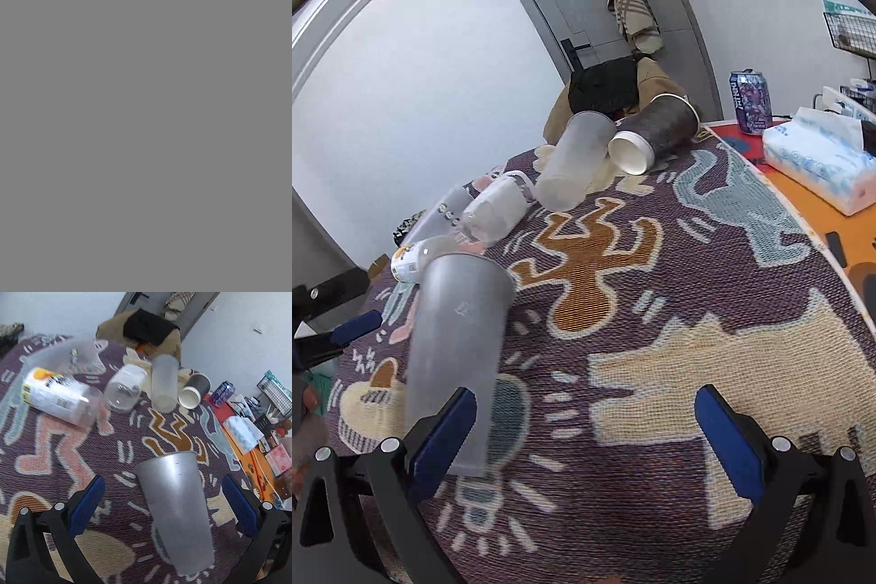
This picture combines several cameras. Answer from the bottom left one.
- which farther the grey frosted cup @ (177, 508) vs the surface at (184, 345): The surface at (184, 345)
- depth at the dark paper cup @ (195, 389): 36.5 cm
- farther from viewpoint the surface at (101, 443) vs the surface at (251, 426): The surface at (251, 426)
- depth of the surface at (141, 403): 32.6 cm
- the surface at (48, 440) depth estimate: 17.9 cm
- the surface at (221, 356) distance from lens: 102.2 cm
